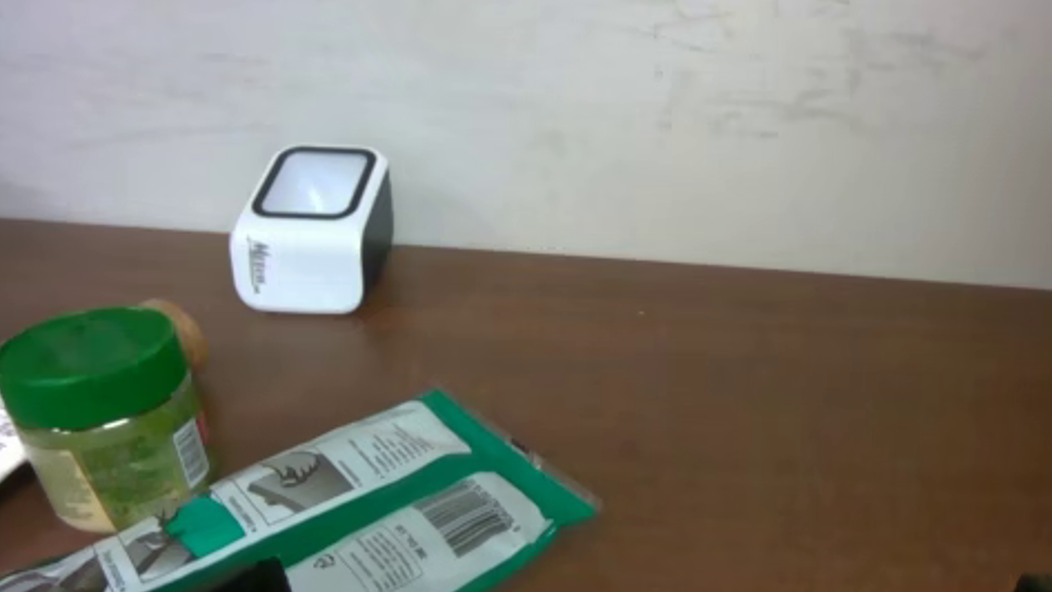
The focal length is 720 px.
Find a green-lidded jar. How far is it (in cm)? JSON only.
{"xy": [90, 370], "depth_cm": 28.6}
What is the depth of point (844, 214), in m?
0.600
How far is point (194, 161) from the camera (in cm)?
61.0
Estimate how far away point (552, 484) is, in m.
0.348
